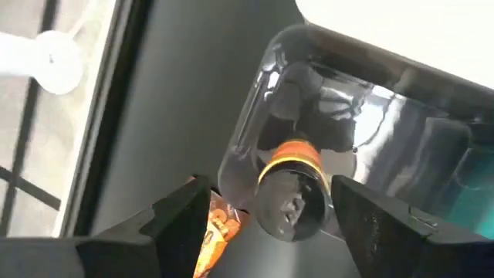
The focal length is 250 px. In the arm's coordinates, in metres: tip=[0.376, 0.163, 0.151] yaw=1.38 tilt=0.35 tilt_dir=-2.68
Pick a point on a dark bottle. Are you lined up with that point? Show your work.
Dark bottle: pixel (289, 192)
Spot straight below the gripper: (279, 171)
Gap right in the picture ≈ 0.005 m
Gap up in the picture ≈ -0.011 m
Picture right, in the arm's axes = (cos(yaw), sin(yaw)) = (cos(1.38), sin(1.38)) = (0.190, 0.982)
Picture up, in the arm's axes = (-sin(yaw), cos(yaw)) = (-0.982, 0.190)
Move = gap right * picture right + gap up * picture up = 0.005 * (0.190, 0.982) + (-0.011) * (-0.982, 0.190) = (0.012, 0.003) m
Target = tip + move = (0.376, 0.163) + (0.012, 0.003) = (0.388, 0.166) m
Distance to move = sqrt(0.012^2 + 0.003^2) = 0.012 m
Lined up (within 0.02 m)? 0.012 < 0.02, so yes
